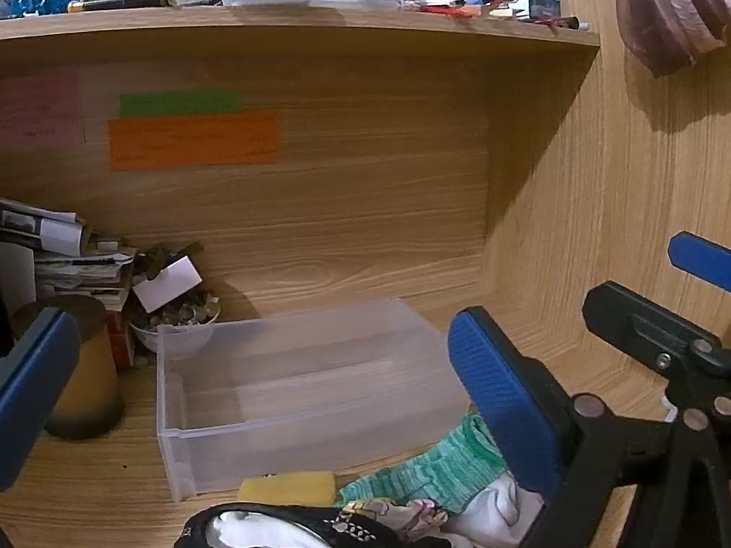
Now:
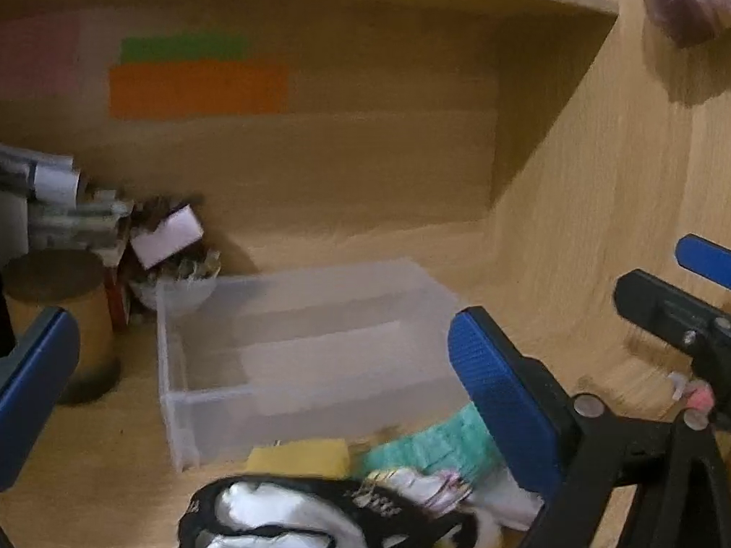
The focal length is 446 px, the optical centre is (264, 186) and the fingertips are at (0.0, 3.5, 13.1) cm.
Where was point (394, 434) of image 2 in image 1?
[376, 467]
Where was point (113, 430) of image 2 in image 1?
[115, 464]
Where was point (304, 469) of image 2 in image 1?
[290, 498]
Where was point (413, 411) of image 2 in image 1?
[395, 444]
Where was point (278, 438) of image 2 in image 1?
[268, 471]
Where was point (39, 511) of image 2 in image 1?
[43, 536]
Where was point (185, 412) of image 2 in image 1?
[182, 447]
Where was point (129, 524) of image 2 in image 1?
out of view
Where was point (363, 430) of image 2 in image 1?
[347, 463]
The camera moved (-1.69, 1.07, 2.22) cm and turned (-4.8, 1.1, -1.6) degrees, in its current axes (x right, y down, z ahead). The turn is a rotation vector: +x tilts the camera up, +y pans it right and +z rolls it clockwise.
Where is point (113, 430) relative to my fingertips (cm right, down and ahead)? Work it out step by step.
Match in image 1: (115, 464)
Lens distortion: too large to triangulate
Depth by eye ~ 29.4 cm
Right of the camera ~ -11.8 cm
Down from the camera ~ 19.0 cm
Offset = (right, down, depth) - fingertips = (-11.8, 19.0, 29.4) - (0.0, 3.5, 13.1) = (-11.8, 15.5, 16.3) cm
Between the fingers? no
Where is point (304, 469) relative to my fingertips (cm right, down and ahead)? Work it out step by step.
Match in image 1: (290, 498)
Lens distortion: too large to triangulate
Depth by eye ~ 22.4 cm
Right of the camera ~ 2.4 cm
Down from the camera ~ 16.7 cm
Offset = (right, down, depth) - fingertips = (2.4, 16.7, 22.4) - (0.0, 3.5, 13.1) = (2.4, 13.2, 9.3) cm
Between the fingers? no
